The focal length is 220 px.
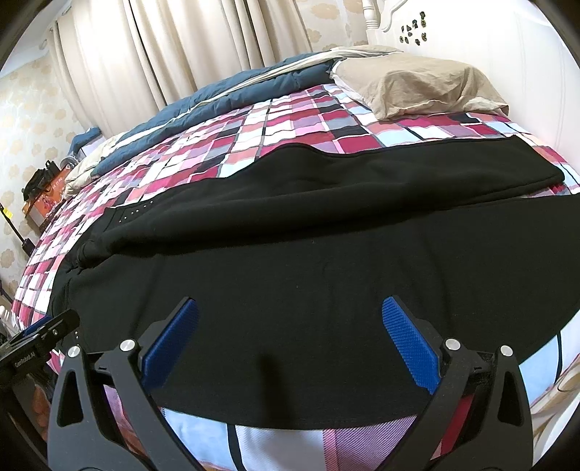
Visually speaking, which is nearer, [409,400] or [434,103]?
[409,400]

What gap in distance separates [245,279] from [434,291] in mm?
152

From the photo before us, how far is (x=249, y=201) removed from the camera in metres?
0.212

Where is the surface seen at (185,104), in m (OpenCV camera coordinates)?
(-0.528, -0.643, 0.886)

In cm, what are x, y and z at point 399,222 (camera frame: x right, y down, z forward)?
(9.9, -1.0, 18.7)

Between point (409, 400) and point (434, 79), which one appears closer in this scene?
point (409, 400)

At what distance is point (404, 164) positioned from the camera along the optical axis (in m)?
0.230

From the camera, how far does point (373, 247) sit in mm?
177

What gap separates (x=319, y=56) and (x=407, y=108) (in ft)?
1.865

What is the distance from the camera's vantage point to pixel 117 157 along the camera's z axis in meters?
0.769

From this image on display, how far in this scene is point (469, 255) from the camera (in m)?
0.140

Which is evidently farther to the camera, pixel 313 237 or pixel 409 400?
pixel 313 237

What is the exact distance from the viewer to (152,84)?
1136mm

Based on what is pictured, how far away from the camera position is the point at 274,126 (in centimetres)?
48.4

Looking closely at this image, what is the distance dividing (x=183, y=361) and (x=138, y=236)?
6.78 inches

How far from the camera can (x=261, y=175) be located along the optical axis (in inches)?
10.37

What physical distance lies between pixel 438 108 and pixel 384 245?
0.398 m

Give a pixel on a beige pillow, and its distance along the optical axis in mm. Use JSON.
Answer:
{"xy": [416, 87], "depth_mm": 326}
